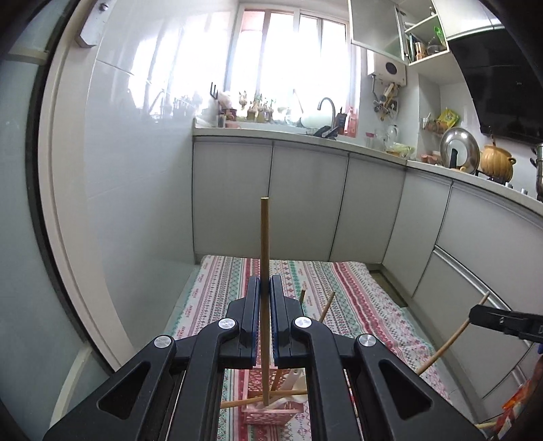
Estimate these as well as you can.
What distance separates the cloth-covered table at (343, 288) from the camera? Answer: 60.6 centimetres
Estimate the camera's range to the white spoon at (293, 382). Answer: 22.7 centimetres
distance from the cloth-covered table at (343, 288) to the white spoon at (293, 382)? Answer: 43.3 centimetres
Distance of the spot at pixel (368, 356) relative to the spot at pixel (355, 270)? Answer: 72.3 centimetres
